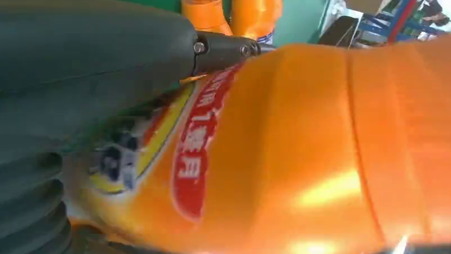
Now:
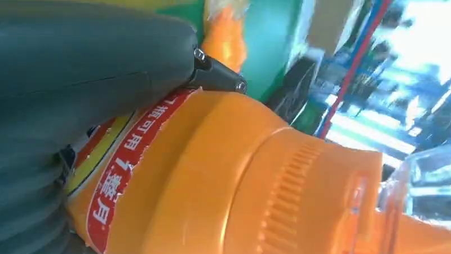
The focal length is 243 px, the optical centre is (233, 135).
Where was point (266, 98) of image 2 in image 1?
hidden
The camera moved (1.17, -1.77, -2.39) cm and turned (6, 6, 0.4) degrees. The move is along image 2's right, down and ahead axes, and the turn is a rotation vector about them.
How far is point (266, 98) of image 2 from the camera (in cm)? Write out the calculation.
Match in image 1: hidden, so can't triangulate
Estimated depth ≈ 82.6 cm
